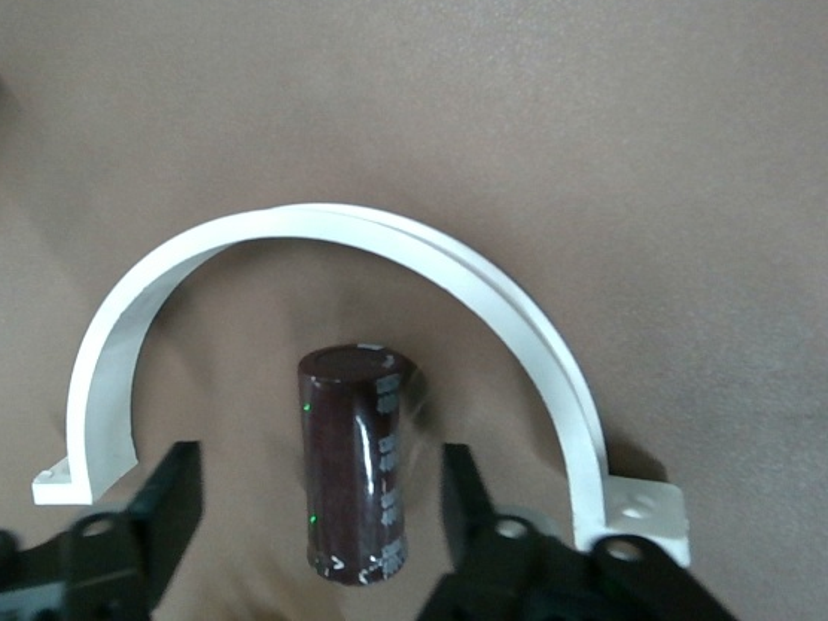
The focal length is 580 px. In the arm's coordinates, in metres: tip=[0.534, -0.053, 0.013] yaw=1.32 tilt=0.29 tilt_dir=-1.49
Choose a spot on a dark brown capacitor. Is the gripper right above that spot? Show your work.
Dark brown capacitor: at (356, 459)
Spot straight below the gripper: (319, 488)
Offset right in the picture ≈ 0.014 m
Offset up in the picture ≈ 0.017 m
Picture right, in the arm's axes = (cos(yaw), sin(yaw)) = (cos(1.32), sin(1.32)) = (0.248, 0.969)
Picture up, in the arm's axes = (-sin(yaw), cos(yaw)) = (-0.969, 0.248)
Move = offset right × picture right + offset up × picture up = 0.014 × (0.248, 0.969) + 0.017 × (-0.969, 0.248) = (-0.013, 0.018) m
New position = tip + move = (0.534, -0.053) + (-0.013, 0.018) = (0.521, -0.035) m
Distance to move = √((-0.013)² + 0.018²) = 0.022 m
Lined up (within 0.02 m)? 0.022 ≥ 0.02, so no
